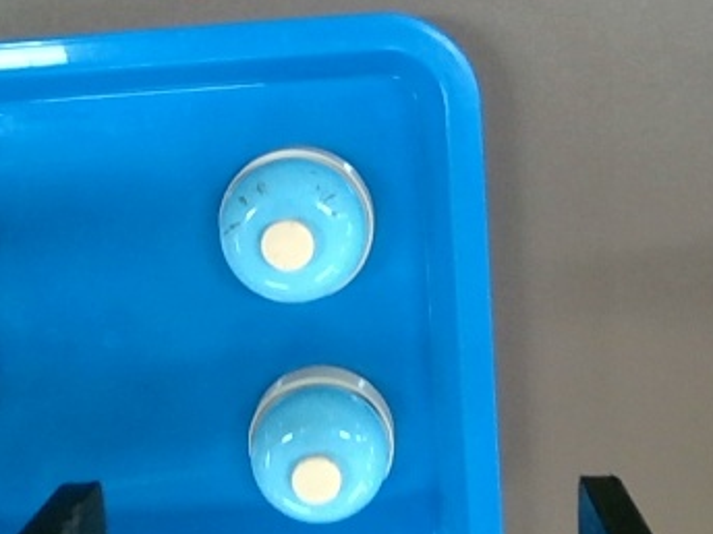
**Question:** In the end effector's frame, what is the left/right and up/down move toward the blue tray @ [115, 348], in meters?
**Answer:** left 0.112, down 0.028

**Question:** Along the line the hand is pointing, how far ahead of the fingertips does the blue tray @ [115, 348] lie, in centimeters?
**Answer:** 19.3

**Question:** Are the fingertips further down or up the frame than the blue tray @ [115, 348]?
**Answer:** down

